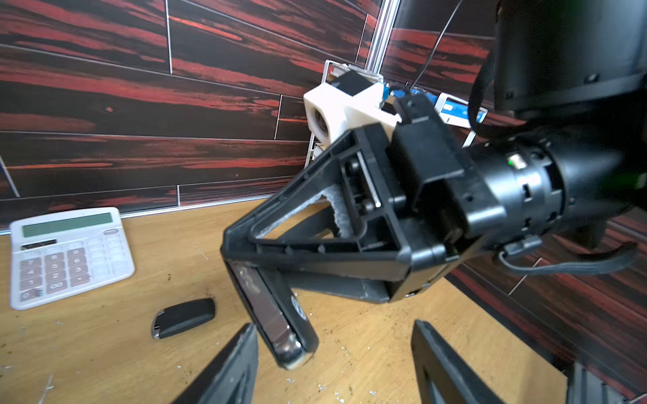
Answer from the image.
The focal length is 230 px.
> What distance separates the black car key @ column 280, row 314 from the camera (inches)?
3.7 in.
> Determine whether the point at column 268, row 277 or the point at column 360, row 347 is closer to the camera.
The point at column 268, row 277.
> From where this photo was taken, how far away is the point at column 405, row 345 (inches)?
15.3 in.
> Quick sanity check: the point at column 495, row 368 more than 7 in out from the camera? Answer yes or no.
Yes.
> does the camera sit more than 2 in from the point at column 278, row 298
Answer yes or no.
Yes.
> how far behind the point at column 329, row 366, depth-wise, is the point at column 164, row 259 (inches)?
2.8 in.
> Say how far the point at column 278, row 298 is from the point at column 164, row 259. Report lengths in inches.
16.3 in.
